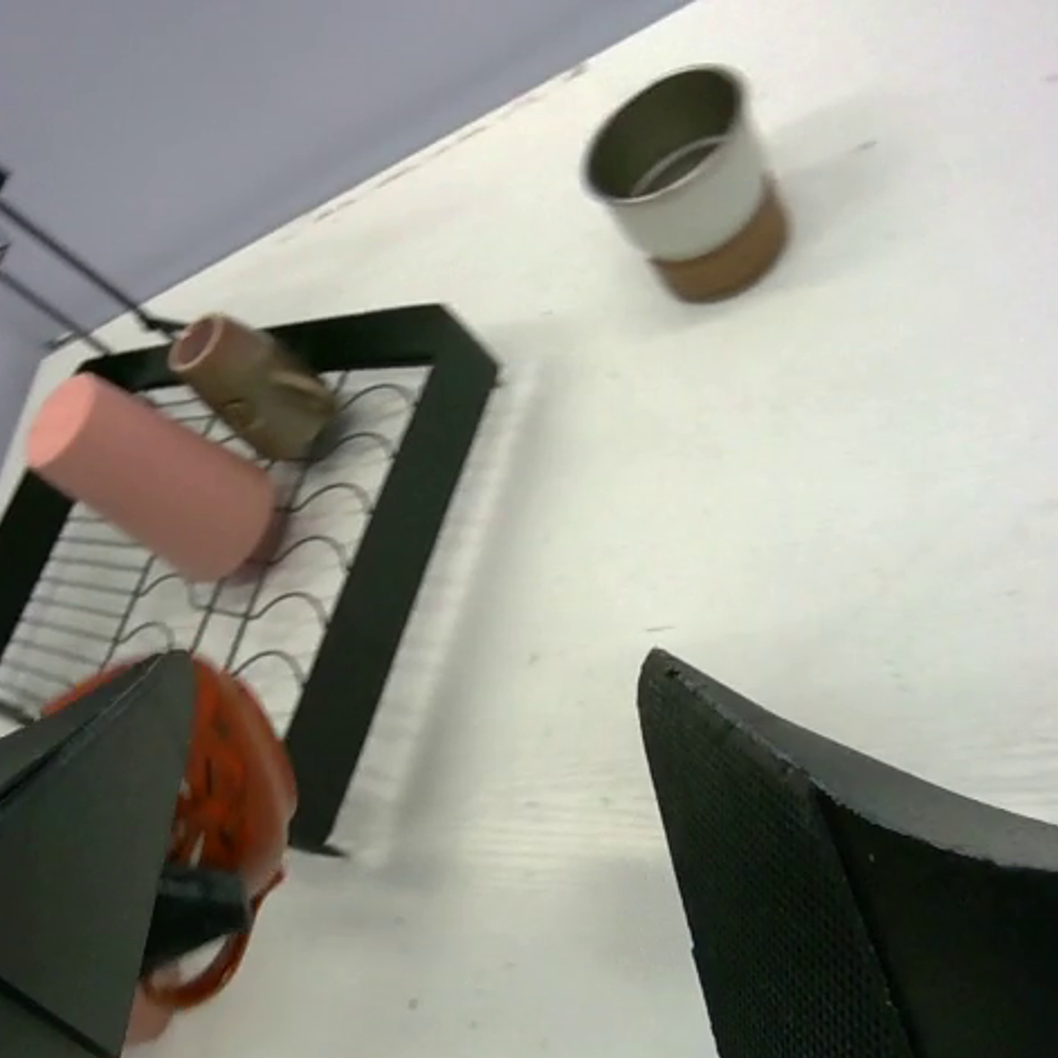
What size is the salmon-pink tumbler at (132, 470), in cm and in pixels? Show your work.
Physical size ≈ 14.4 cm
Opposite edges: (38, 416), (262, 545)
Apparent size = √((262 − 38)² + (545 − 416)²) = 258 px
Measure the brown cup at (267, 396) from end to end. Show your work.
Physical size ≈ 9.8 cm
Opposite edges: (191, 326), (313, 439)
Apparent size = √((313 − 191)² + (439 − 326)²) = 166 px
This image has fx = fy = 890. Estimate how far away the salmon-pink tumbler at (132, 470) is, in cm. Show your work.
Depth = focal length × physical size / apparent size = 890 × 14.4 / 258 = 49.7 cm
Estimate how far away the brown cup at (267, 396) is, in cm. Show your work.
Depth = focal length × physical size / apparent size = 890 × 9.8 / 166 = 52.5 cm
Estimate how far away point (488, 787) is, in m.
0.405
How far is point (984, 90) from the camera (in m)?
0.402
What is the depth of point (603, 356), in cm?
47.5
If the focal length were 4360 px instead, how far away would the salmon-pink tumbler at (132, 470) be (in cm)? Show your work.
Depth = focal length × physical size / apparent size = 4360 × 14.4 / 258 = 243.3 cm
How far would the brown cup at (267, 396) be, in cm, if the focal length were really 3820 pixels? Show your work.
Depth = focal length × physical size / apparent size = 3820 × 9.8 / 166 = 225.5 cm
